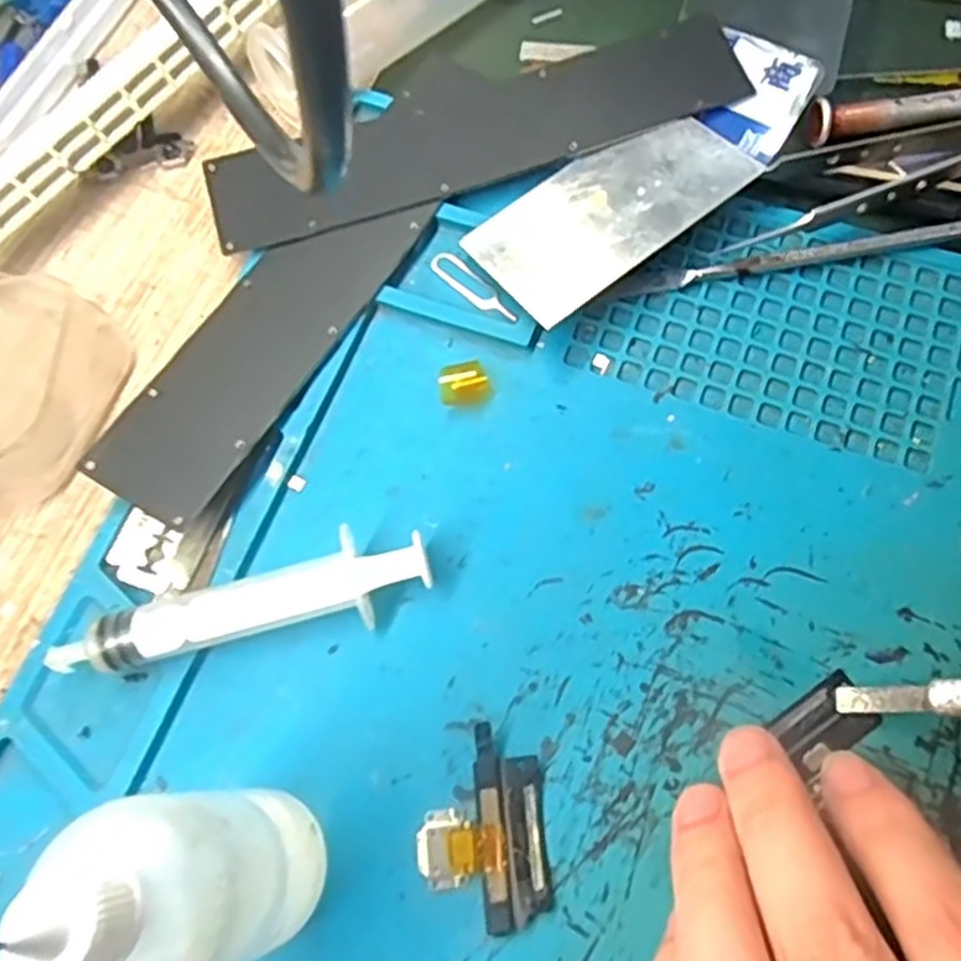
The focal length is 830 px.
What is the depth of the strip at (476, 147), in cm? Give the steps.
Edges: (210, 200), (728, 40)
Physical size ≈ 16.8 cm
Size in pixels = √((728 - 210)² + (200 - 40)²) = 542 px
Distance from the camera = focal length × physical size / size in pixels = 830 × 16.8 / 542 = 25.7 cm
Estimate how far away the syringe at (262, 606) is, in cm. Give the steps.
Edges: (47, 652), (434, 582)
Physical size ≈ 9.7 cm
Size in pixels = √((434 - 47)² + (652 - 582)²) = 393 px
Distance from the camera = focal length × physical size / size in pixels = 830 × 9.7 / 393 = 20.5 cm
